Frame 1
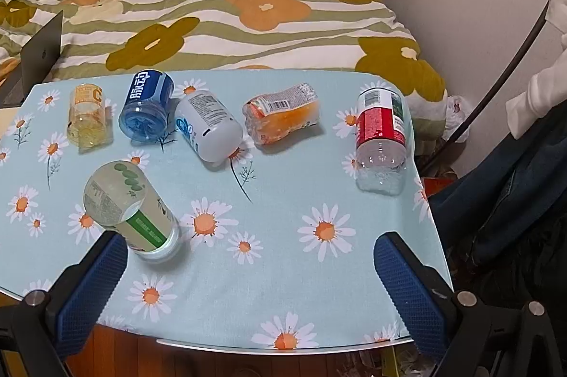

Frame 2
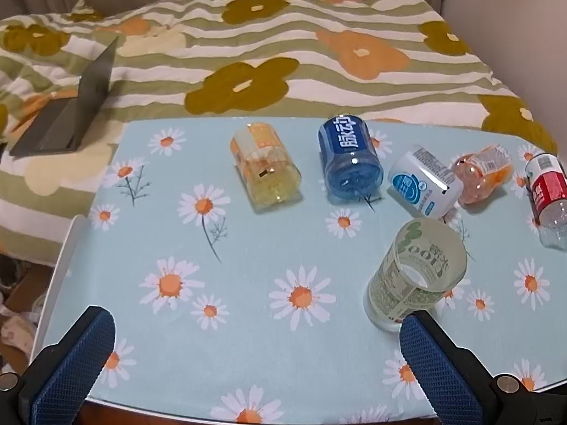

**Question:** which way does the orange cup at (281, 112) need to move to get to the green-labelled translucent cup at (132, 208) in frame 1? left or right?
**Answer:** Left.

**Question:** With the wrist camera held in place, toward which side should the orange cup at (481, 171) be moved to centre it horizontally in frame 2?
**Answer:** Left.

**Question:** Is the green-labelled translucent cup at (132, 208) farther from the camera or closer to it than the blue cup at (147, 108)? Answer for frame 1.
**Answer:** Closer.

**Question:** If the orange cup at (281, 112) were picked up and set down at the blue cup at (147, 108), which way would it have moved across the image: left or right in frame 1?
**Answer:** Left.

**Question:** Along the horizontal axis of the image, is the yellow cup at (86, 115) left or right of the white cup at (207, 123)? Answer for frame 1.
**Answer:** Left.

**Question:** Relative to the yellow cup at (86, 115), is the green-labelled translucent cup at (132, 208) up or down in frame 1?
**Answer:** Down.

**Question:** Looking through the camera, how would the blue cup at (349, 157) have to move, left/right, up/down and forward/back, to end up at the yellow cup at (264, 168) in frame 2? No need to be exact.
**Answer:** Left by 0.09 m / down by 0.01 m / back by 0.00 m.

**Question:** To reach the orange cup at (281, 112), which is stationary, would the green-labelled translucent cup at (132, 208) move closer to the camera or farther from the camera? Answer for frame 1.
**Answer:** Farther.

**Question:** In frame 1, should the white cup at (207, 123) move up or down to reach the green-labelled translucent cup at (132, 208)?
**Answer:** Down.

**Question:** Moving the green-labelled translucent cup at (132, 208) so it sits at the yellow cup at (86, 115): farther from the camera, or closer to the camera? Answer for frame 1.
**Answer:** Farther.

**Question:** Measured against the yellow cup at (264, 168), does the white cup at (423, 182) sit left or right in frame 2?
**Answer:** Right.

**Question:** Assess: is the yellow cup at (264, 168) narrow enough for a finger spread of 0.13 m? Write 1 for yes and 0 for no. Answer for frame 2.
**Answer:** 1

